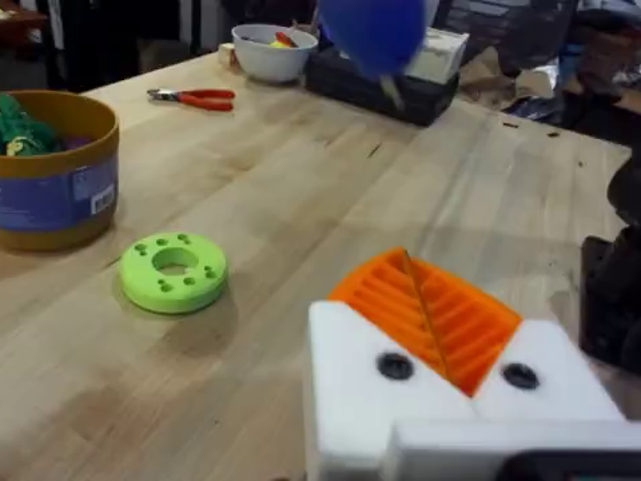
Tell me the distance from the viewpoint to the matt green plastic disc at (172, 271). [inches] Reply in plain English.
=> The matt green plastic disc at (172, 271) lies at roughly 16.2 in from the camera.
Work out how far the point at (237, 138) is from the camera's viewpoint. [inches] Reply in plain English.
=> The camera sees the point at (237, 138) at a depth of 26.0 in.
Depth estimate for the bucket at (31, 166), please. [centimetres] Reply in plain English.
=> Measured from the camera, the bucket at (31, 166) is 35.0 cm away.
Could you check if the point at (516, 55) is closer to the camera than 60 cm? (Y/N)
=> N
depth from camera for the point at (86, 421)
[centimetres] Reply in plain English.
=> Seen from the camera, the point at (86, 421) lies at a depth of 29.3 cm.
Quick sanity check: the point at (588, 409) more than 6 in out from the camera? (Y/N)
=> N
